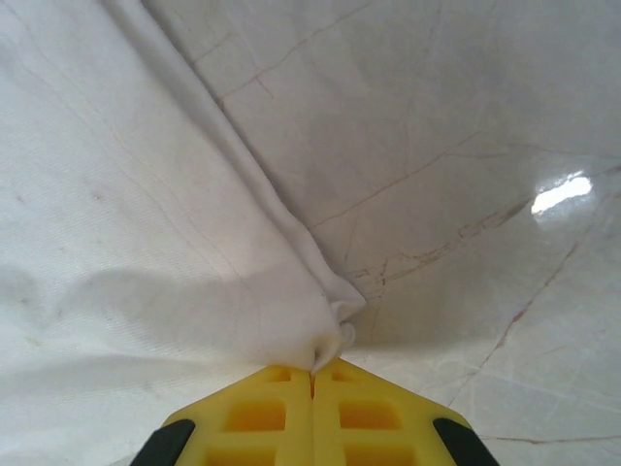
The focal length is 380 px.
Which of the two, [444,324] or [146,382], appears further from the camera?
[146,382]

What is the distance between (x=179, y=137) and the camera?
8.1 centimetres

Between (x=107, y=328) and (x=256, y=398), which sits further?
(x=107, y=328)

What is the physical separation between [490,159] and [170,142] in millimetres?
65

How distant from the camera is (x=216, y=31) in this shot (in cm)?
7.0

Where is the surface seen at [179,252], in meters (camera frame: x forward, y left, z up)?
(0.095, 0.032, -0.005)

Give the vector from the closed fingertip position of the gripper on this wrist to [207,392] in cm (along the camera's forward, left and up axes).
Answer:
(2.2, 3.1, -1.3)

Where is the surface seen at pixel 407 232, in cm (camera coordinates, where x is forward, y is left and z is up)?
(7.9, -2.1, 0.0)

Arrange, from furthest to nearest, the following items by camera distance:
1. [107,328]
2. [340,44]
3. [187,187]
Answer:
[107,328]
[187,187]
[340,44]

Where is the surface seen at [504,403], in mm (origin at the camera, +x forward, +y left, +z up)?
(95, -50, -42)

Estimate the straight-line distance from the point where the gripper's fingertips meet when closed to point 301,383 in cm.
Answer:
1.8

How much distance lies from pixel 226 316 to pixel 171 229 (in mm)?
26

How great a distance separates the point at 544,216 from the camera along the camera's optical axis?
7.1 cm

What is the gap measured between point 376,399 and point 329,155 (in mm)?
47

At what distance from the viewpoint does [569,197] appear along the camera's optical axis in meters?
0.068

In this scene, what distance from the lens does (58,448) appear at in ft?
0.509

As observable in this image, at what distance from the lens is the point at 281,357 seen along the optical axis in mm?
92

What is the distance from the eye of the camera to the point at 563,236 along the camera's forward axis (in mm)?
72

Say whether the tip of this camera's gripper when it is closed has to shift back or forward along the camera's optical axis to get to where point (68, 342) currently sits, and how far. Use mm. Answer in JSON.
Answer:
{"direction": "forward", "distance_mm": 25}

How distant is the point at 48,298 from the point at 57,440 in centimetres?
7.6

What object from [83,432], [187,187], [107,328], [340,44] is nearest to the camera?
[340,44]

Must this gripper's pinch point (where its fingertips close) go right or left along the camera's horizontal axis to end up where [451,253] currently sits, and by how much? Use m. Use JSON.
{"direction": "right", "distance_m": 0.029}

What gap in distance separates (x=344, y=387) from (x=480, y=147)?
0.169ft

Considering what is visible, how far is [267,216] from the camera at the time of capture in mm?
84

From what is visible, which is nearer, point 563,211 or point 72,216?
point 563,211

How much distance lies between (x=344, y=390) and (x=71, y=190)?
81 mm

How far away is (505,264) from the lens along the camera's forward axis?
3.05 inches
